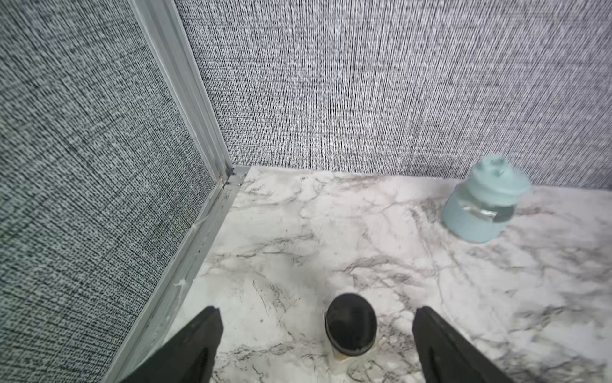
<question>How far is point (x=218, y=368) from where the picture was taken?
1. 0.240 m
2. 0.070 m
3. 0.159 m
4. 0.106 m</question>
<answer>1</answer>
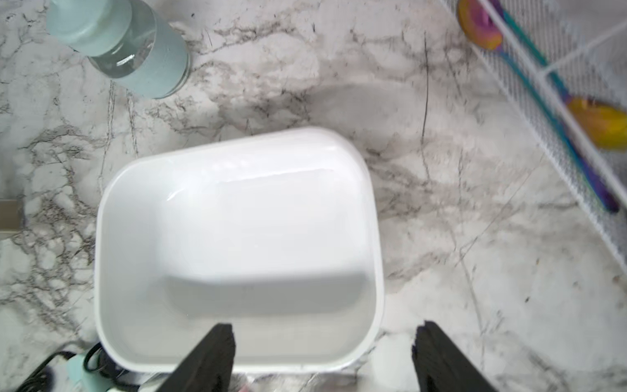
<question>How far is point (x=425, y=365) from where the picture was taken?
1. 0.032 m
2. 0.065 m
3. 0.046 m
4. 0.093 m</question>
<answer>4</answer>
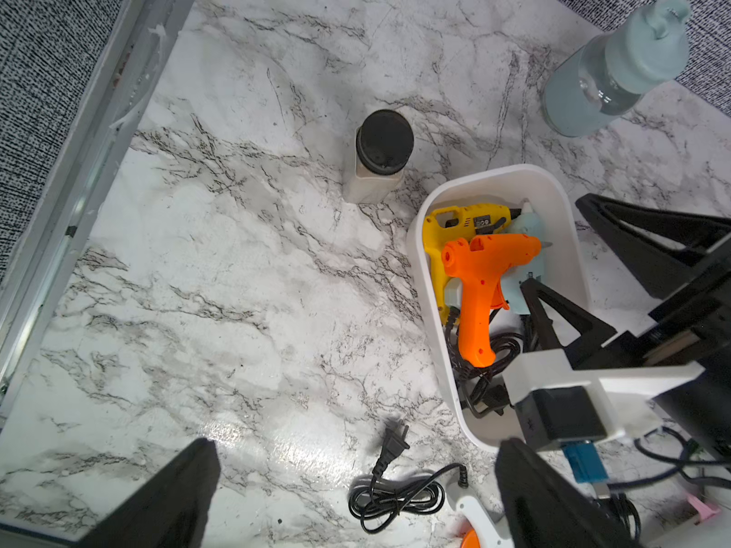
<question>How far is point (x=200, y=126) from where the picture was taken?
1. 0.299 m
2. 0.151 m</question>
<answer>1</answer>
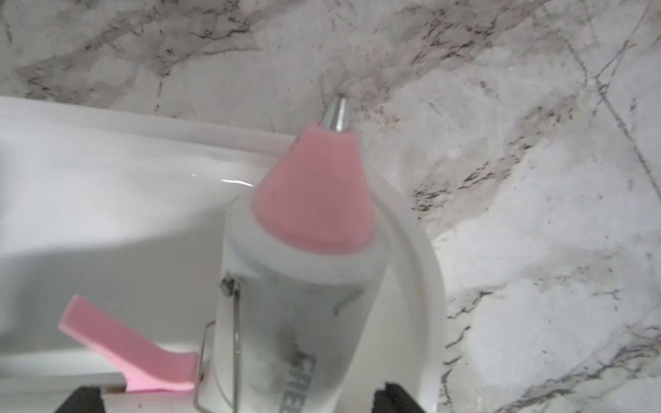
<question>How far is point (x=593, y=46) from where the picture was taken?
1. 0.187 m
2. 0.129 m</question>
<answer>1</answer>
